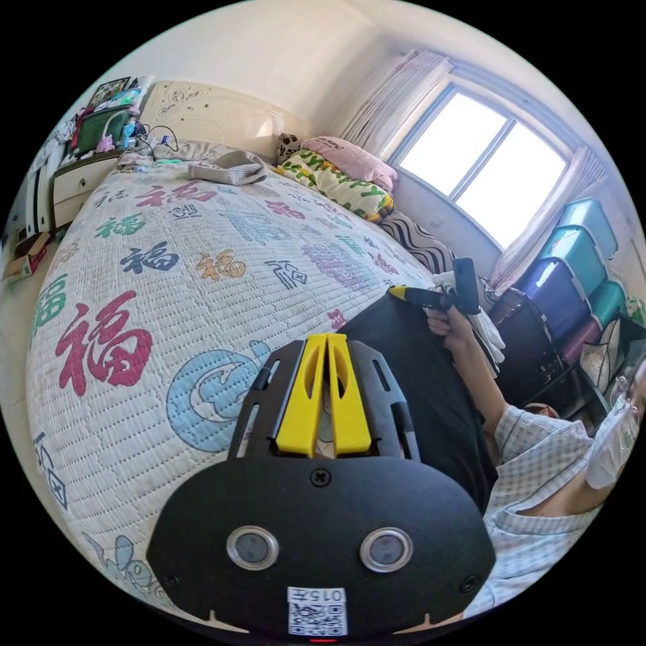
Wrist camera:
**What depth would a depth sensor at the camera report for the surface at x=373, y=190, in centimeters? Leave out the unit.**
124

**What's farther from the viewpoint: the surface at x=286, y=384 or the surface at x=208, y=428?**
surface at x=208, y=428

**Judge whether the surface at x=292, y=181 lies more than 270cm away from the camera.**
No.

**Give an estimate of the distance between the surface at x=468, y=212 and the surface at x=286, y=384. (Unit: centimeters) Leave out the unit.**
229

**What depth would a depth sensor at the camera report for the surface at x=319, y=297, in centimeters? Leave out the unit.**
32

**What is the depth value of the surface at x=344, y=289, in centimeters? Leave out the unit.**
38

